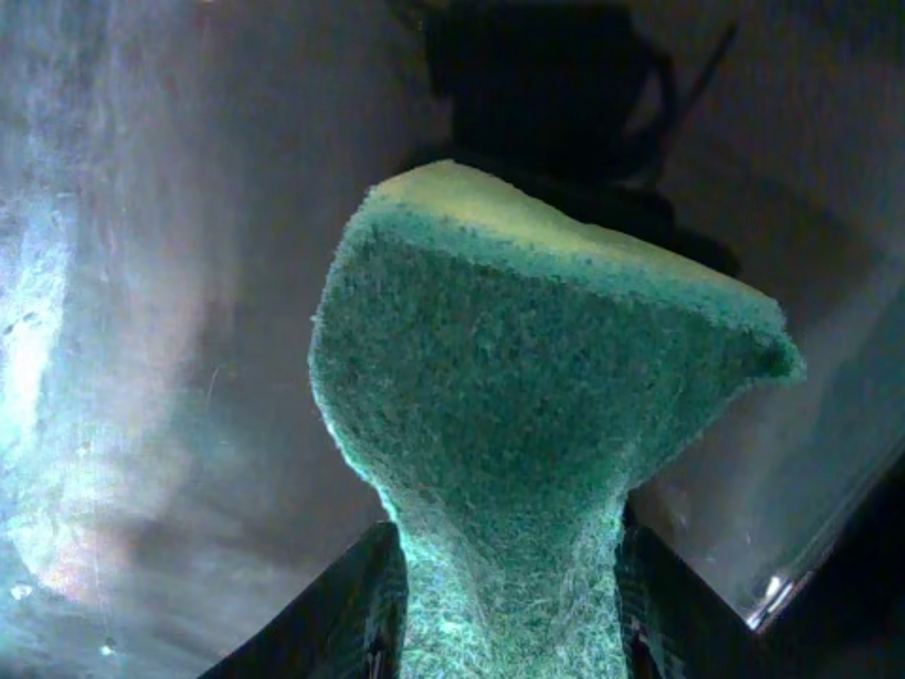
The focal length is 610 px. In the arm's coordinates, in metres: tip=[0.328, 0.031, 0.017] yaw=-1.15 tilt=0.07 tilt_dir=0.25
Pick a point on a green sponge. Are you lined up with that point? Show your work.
Green sponge: pixel (536, 349)
Spot straight below the gripper: (503, 556)
Offset right in the picture ~ 0.004 m
Offset up in the picture ~ 0.036 m
Picture right, in the arm's axes = (cos(yaw), sin(yaw)) = (cos(-1.15), sin(-1.15)) = (0.408, -0.913)
Picture up, in the arm's axes = (-sin(yaw), cos(yaw)) = (0.913, 0.408)
Move = offset right * picture right + offset up * picture up = 0.004 * (0.408, -0.913) + 0.036 * (0.913, 0.408) = (0.035, 0.011) m
New position = tip + move = (0.328, 0.031) + (0.035, 0.011) = (0.363, 0.042) m
Distance to move = sqrt(0.035**2 + 0.011**2) = 0.037 m
Lined up (within 0.02 m)? 0.037 >= 0.02, so no
